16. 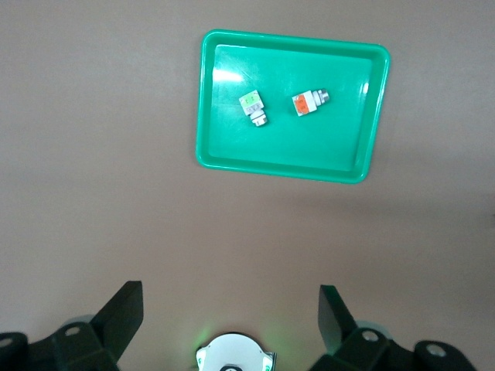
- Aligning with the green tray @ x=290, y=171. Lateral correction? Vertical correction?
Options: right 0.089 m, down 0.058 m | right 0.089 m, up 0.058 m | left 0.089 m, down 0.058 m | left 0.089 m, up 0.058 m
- right 0.089 m, up 0.058 m
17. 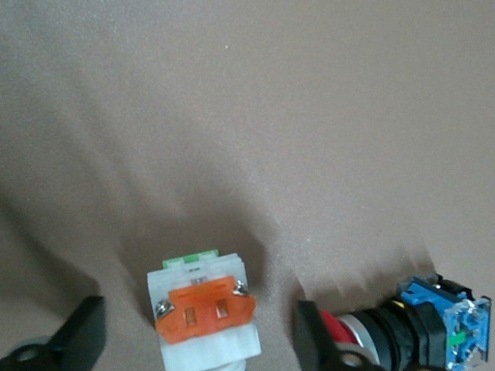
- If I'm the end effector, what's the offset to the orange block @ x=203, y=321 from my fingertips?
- right 0.003 m, up 0.017 m, back 0.031 m
